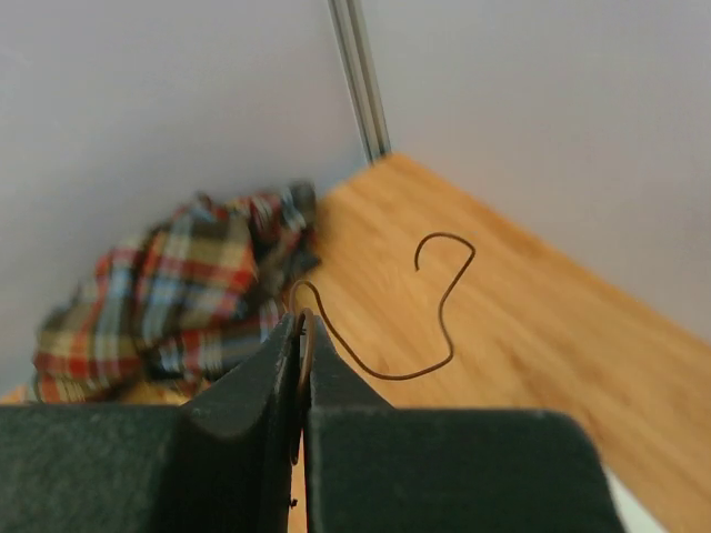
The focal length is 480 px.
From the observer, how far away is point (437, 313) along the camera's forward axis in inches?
20.70

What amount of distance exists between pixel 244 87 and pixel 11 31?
0.819 feet

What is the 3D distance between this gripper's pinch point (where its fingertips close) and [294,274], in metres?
0.449

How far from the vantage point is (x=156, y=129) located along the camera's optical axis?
0.560m

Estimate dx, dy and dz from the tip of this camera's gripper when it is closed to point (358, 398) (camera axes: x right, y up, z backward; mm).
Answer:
(17, -4, 65)

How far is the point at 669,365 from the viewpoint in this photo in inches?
17.25

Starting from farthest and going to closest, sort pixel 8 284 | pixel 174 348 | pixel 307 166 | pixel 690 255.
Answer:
pixel 307 166, pixel 8 284, pixel 174 348, pixel 690 255

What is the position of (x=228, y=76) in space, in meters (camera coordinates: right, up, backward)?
(-0.156, 0.234, -0.573)

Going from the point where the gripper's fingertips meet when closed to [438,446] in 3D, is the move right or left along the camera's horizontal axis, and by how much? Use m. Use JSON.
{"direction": "right", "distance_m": 0.022}

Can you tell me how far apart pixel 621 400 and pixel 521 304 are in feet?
0.414

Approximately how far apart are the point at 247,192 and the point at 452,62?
0.327 metres

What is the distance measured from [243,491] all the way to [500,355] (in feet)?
1.495

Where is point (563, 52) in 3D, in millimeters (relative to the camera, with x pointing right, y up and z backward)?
(168, 173, -395)

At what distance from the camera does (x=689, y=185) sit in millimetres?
374

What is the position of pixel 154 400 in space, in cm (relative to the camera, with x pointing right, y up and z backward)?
(-22.9, -15.3, -52.9)

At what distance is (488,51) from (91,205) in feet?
1.577

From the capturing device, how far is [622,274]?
48.5cm

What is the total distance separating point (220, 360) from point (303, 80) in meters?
0.384

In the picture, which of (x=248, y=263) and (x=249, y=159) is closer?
(x=248, y=263)

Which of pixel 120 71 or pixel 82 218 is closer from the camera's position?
pixel 120 71

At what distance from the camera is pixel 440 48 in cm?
51.5

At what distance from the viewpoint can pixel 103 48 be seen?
0.485m

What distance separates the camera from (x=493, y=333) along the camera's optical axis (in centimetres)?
49.7

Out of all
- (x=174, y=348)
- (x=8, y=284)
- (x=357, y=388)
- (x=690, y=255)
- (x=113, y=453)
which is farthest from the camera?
(x=8, y=284)

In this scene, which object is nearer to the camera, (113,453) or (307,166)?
(113,453)

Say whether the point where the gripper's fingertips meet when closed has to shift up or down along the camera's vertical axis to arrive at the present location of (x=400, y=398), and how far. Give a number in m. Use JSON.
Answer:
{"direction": "down", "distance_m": 0.110}

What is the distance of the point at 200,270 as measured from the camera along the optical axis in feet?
1.643
